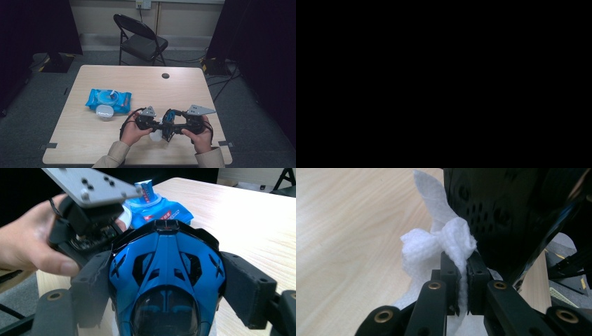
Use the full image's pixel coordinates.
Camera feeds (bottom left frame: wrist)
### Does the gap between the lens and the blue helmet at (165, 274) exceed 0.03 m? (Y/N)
Y

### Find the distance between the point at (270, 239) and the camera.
Relative to the camera, the point at (270, 239) sits at a depth of 30.0 cm.

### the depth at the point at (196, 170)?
Along the camera's viewing axis, the point at (196, 170) is 119.0 cm out.

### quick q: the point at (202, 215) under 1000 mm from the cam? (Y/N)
Y

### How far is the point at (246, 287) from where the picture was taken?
The point at (246, 287) sits 6.8 cm from the camera.

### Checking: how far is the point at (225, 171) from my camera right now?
From where the picture was taken, the point at (225, 171) is about 196.2 cm away.

